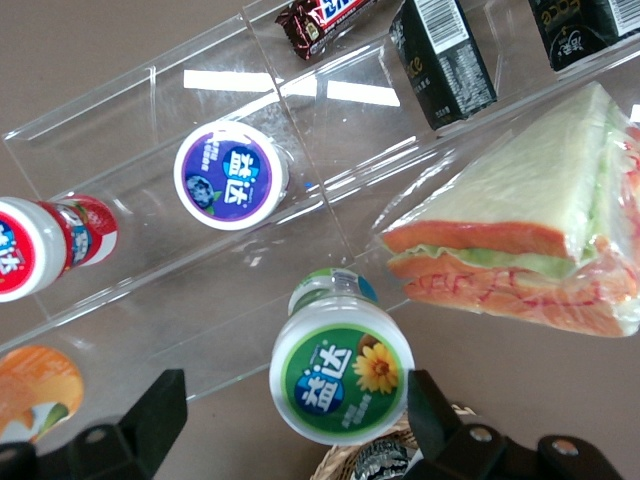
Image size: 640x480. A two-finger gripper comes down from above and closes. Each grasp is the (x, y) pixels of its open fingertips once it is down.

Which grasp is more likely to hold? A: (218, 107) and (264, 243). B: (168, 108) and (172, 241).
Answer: A

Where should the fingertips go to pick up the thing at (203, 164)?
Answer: [[237, 241], [241, 110]]

